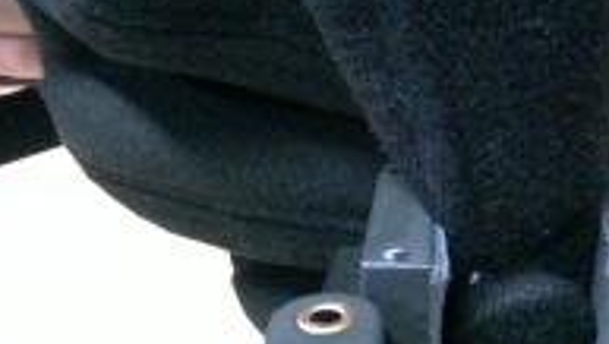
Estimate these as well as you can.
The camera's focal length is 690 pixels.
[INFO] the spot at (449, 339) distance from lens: 0.084 m
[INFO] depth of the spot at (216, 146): 0.118 m
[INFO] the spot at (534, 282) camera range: 0.080 m
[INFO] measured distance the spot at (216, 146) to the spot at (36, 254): 0.410 m
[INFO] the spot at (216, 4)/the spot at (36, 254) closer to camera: The spot at (216, 4)
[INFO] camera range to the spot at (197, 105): 0.119 m
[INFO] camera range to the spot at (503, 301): 0.080 m
